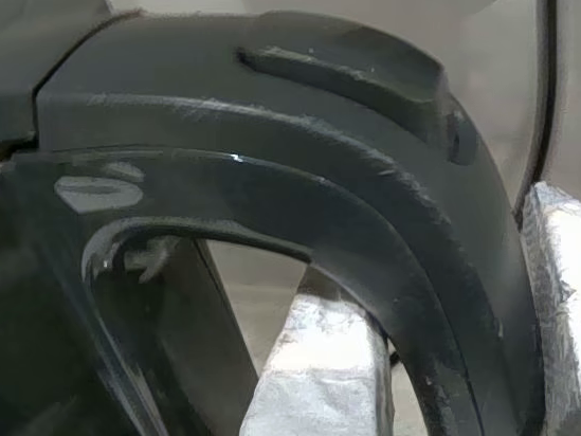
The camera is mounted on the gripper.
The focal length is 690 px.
* **pixel (556, 229) distance from viewpoint:** 0.112 m
* **pixel (108, 338) depth value:** 0.117 m
* **which farther pixel (94, 311) vs pixel (387, 0):** pixel (387, 0)
* **pixel (94, 311) distance from pixel (556, 229):** 0.076 m
* **pixel (62, 339) depth value:** 0.114 m
